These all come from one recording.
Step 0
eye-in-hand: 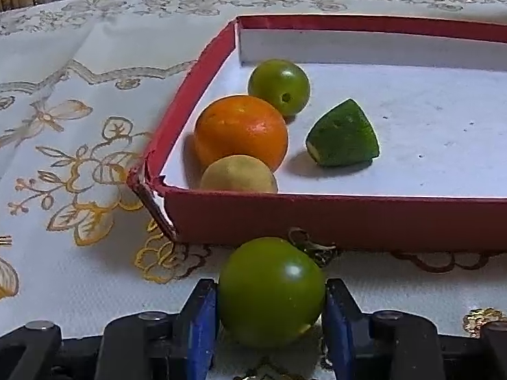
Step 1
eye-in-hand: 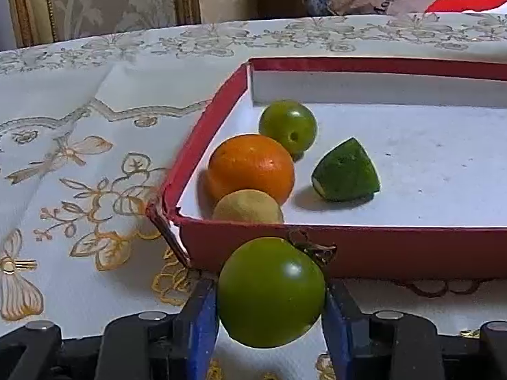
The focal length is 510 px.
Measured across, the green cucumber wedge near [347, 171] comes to 0.03 meters.
